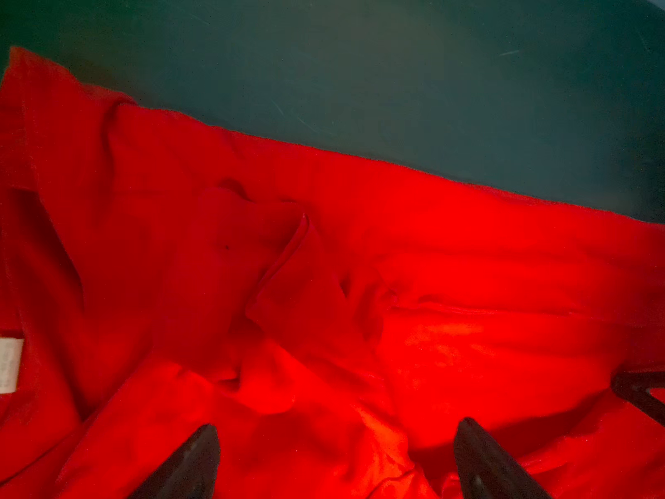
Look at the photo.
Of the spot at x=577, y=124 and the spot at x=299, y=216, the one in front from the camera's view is the spot at x=299, y=216.
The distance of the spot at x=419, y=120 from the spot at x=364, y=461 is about 23.1 cm.
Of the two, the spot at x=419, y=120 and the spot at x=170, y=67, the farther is the spot at x=419, y=120.
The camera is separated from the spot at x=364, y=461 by 17.3 cm.
